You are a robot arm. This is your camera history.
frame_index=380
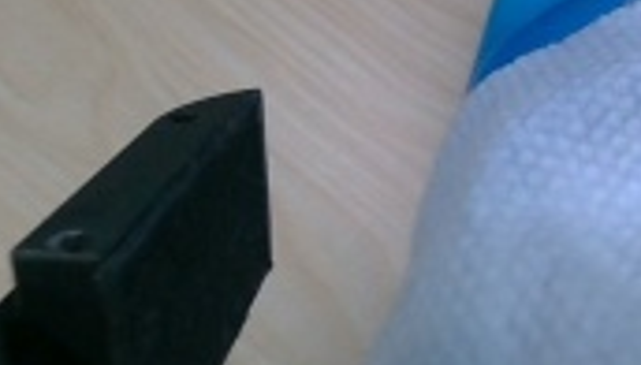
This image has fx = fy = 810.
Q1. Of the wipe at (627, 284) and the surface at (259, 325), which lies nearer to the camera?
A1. The wipe at (627, 284), by the look of it.

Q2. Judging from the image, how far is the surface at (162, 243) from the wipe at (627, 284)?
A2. roughly 67 millimetres

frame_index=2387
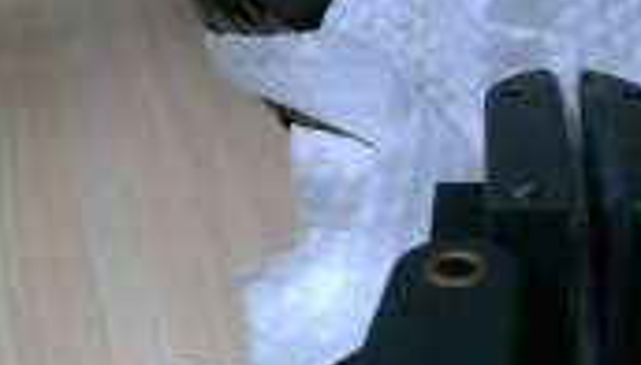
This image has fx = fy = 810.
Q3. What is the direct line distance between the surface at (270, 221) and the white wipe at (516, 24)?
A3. 122 millimetres

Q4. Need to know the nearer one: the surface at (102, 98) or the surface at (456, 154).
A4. Closer: the surface at (456, 154)

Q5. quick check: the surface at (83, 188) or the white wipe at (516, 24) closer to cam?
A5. I'd say the white wipe at (516, 24).

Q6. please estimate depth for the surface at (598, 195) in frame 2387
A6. Roughly 80 millimetres.

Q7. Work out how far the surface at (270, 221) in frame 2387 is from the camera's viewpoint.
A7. Depth: 227 millimetres.

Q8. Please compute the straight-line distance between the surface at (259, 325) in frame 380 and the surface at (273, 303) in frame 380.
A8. Around 6 millimetres.

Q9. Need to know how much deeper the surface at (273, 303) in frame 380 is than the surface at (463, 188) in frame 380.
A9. By about 65 millimetres.

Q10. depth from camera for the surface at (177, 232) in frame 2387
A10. The surface at (177, 232) in frame 2387 sits about 236 millimetres away.

